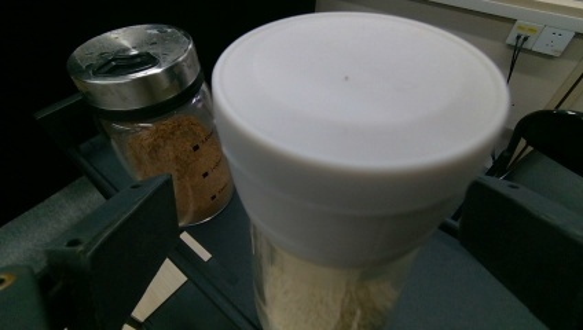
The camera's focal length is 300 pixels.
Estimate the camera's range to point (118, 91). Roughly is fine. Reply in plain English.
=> The z-distance from the camera to point (118, 91) is 14 cm.
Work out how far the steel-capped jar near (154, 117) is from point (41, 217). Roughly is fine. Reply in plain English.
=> The vector from the steel-capped jar near (154, 117) to point (41, 217) has a length of 161 cm.
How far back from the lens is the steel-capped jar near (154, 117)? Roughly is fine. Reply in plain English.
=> The steel-capped jar near (154, 117) has a depth from the camera of 15 cm.
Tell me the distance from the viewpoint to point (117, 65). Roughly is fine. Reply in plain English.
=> The camera depth at point (117, 65) is 14 cm.
